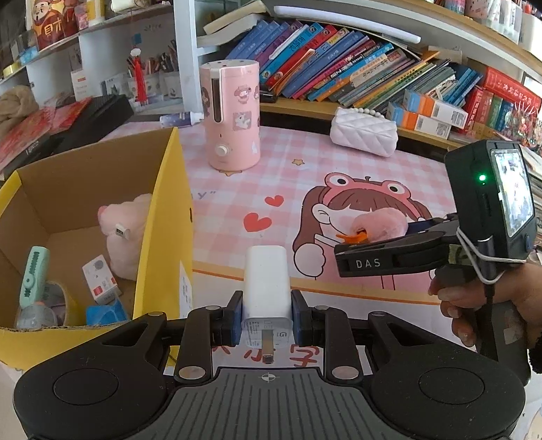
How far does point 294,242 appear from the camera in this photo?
29.6 centimetres

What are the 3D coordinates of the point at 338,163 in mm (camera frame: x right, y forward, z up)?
(116, 430, 98)

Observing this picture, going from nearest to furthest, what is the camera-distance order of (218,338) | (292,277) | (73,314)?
(218,338) → (73,314) → (292,277)

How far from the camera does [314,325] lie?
9.6cm

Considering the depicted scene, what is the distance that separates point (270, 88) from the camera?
547 millimetres

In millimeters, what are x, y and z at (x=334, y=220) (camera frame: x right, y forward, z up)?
(81, 325, 0)

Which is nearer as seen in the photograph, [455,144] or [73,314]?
[73,314]

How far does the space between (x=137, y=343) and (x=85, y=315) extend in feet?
0.664

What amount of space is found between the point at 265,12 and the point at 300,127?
0.949 ft

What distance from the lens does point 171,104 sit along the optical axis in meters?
0.659

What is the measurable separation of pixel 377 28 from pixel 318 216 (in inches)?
16.91

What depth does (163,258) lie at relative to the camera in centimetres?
15.8

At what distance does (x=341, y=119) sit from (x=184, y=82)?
0.347 metres

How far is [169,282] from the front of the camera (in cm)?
16.0

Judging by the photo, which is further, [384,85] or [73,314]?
[384,85]

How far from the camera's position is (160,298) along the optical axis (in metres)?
0.135

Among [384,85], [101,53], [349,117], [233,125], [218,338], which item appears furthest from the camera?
[101,53]

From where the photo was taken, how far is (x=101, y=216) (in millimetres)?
201

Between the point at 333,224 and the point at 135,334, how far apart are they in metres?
0.273

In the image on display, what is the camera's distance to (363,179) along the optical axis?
1.302 ft

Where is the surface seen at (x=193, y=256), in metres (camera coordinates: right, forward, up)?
(-0.084, 0.276, -0.039)

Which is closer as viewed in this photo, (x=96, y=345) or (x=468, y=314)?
(x=96, y=345)

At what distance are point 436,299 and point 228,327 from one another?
24.8cm
